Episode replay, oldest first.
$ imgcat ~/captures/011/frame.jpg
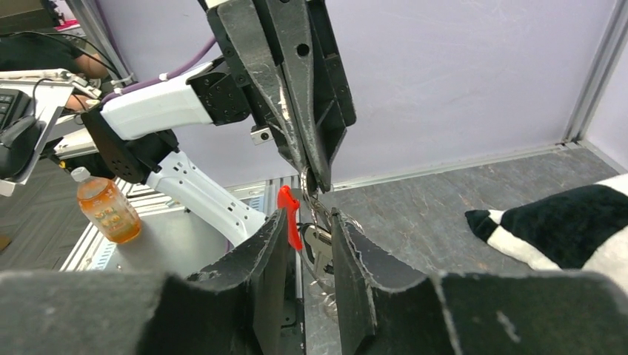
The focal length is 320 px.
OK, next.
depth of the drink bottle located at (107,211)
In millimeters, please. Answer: 721
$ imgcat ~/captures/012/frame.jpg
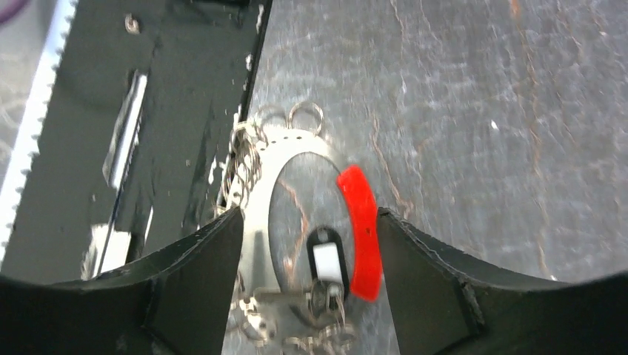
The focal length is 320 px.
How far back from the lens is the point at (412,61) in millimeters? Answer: 212
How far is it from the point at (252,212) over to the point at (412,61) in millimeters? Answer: 143
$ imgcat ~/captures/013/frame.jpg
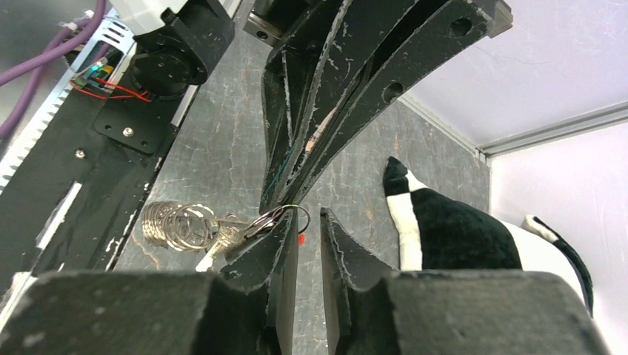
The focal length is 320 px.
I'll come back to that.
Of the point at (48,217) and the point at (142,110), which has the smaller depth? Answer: point at (48,217)
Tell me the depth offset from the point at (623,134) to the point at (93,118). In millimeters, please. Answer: -283
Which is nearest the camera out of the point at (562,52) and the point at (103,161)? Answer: point at (103,161)
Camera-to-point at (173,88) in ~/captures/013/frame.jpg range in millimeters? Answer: 377
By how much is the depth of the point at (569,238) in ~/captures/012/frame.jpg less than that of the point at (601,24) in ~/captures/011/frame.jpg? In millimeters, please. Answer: 446
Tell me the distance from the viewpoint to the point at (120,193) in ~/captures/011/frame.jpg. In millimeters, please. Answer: 756
